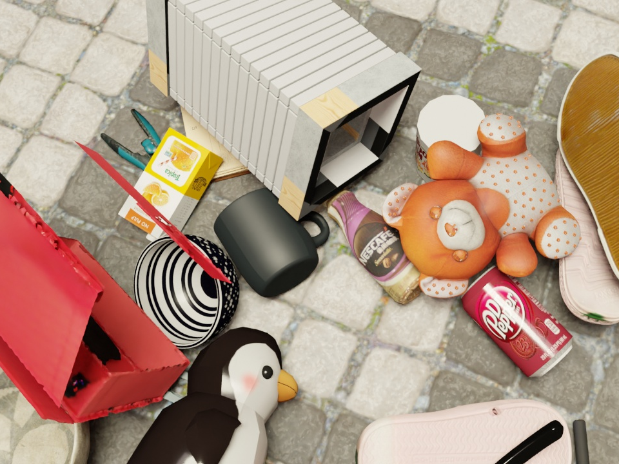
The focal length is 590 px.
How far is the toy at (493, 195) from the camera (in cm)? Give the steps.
Edge pixels: (403, 249), (548, 174)
Actual span ≈ 16.5 cm
Apparent span = √((548 - 403)² + (249 - 174)²) = 163 px
Depth = focal length · actual span / apparent span = 590 · 16.5 / 163 = 59.7 cm
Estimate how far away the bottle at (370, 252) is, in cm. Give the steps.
Edge pixels: (333, 196), (420, 293)
Actual span ≈ 14.6 cm
Apparent span = √((420 - 333)² + (293 - 196)²) = 130 px
Depth = focal length · actual span / apparent span = 590 · 14.6 / 130 = 66.3 cm
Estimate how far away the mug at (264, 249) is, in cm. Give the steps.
Edge pixels: (246, 193), (304, 280)
Actual span ≈ 11.7 cm
Apparent span = √((304 - 246)² + (280 - 193)²) = 105 px
Depth = focal length · actual span / apparent span = 590 · 11.7 / 105 = 65.7 cm
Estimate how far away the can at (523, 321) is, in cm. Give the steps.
Edge pixels: (473, 277), (556, 364)
Actual span ≈ 12.8 cm
Apparent span = √((556 - 473)² + (364 - 277)²) = 120 px
Depth = focal length · actual span / apparent span = 590 · 12.8 / 120 = 62.9 cm
